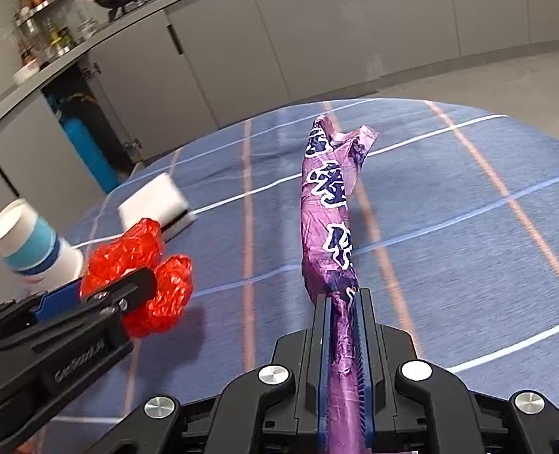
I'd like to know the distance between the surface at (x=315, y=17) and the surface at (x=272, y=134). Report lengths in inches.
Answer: 51.1 inches.
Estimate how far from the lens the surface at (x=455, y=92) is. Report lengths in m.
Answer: 1.430 metres.
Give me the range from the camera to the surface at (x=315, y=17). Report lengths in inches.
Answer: 54.3 inches.
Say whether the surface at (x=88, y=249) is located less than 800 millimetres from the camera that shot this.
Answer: Yep.
